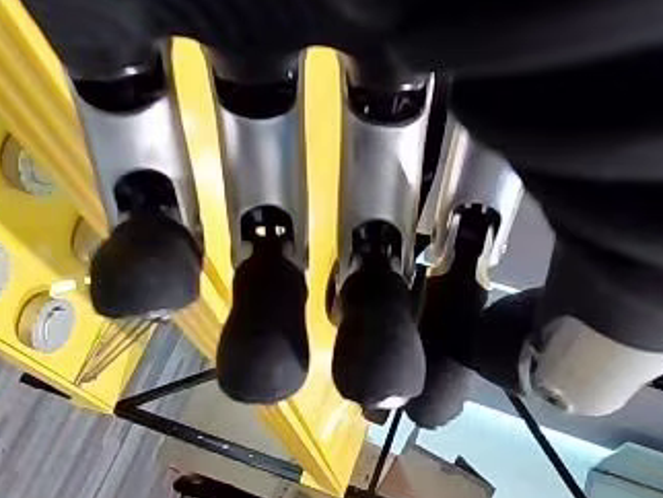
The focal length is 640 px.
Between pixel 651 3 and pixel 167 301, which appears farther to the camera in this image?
pixel 167 301

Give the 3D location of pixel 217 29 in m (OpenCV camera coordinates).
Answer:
(-0.015, -0.029, 0.095)

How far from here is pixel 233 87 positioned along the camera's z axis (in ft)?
0.365

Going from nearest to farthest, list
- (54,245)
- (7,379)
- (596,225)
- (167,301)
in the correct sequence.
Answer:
1. (596,225)
2. (167,301)
3. (54,245)
4. (7,379)

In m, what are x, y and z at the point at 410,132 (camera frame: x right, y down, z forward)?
(0.014, -0.020, 0.117)

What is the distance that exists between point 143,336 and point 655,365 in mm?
1176

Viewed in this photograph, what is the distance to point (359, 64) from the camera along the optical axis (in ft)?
0.352

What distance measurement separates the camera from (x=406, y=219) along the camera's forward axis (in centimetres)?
12.2

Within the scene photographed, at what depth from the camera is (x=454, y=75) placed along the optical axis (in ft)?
0.260

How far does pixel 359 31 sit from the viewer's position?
84 millimetres

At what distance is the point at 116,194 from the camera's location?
0.121 meters

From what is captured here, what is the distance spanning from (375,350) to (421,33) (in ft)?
0.168

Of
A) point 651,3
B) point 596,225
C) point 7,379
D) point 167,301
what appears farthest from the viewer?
point 7,379

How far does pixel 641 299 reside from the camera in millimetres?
87

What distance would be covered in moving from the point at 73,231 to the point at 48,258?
0.056m

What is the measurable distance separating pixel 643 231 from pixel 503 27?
0.030 meters

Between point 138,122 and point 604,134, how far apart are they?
2.93 inches

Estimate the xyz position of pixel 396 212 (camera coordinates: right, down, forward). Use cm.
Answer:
(1.2, -0.6, 12.1)

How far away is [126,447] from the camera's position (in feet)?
5.520

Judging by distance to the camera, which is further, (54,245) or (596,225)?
(54,245)

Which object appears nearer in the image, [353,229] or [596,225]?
[596,225]

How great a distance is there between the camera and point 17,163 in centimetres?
81.2
